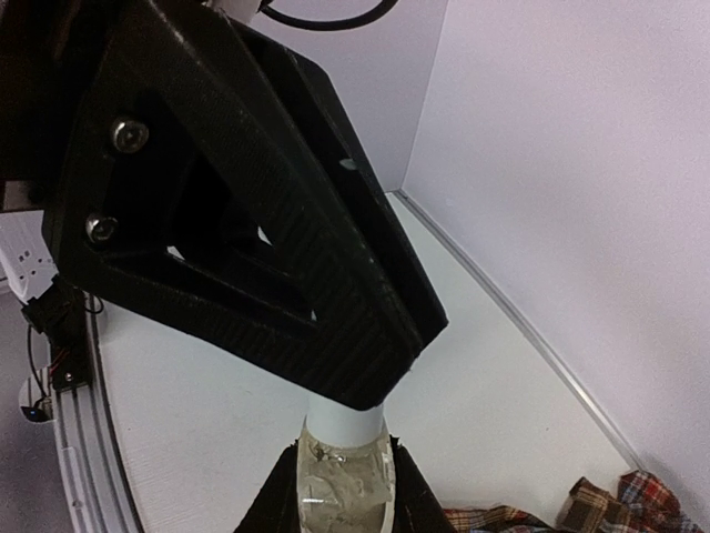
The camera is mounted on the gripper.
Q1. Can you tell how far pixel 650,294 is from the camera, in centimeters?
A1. 46.6 cm

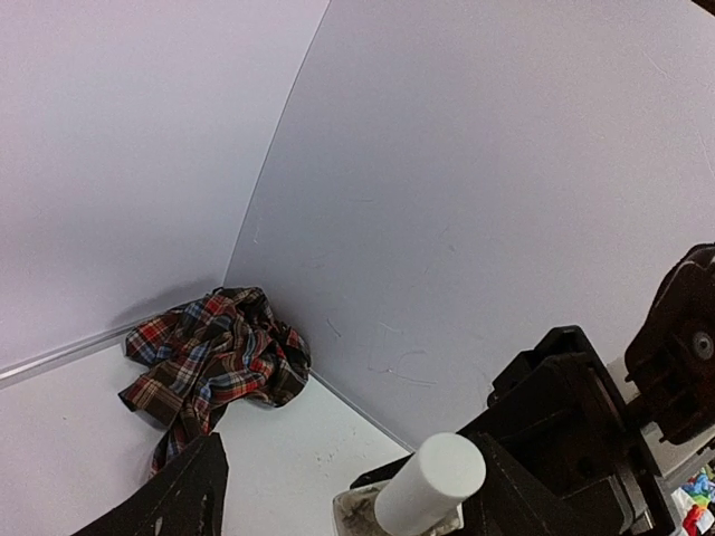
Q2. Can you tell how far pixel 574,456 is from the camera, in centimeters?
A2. 10.6 cm

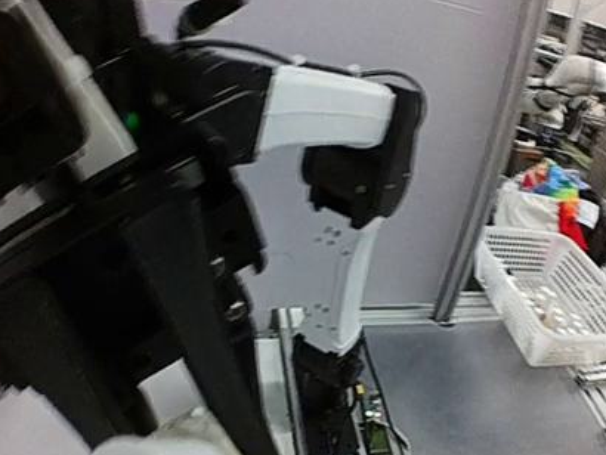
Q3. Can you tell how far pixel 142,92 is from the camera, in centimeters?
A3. 21.4 cm

